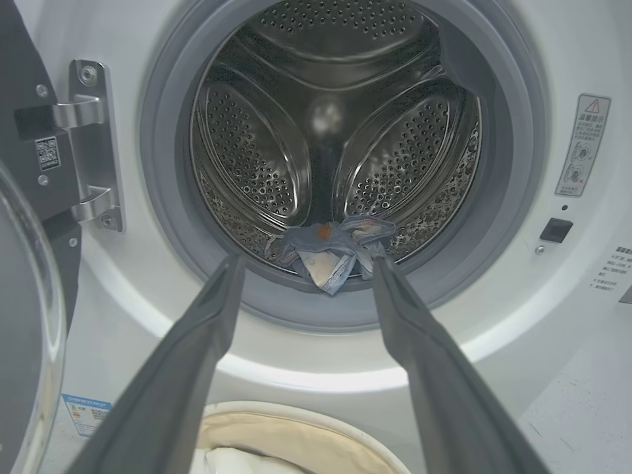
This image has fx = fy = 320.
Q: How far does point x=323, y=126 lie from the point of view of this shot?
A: About 57.5 centimeters
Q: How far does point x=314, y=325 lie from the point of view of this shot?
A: About 37.4 centimeters
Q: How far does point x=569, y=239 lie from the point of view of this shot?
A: About 30.0 centimeters
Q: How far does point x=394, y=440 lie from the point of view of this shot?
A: About 45.8 centimeters
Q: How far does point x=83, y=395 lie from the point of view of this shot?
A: About 42.5 centimeters
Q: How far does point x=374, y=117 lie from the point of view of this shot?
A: About 56.4 centimeters
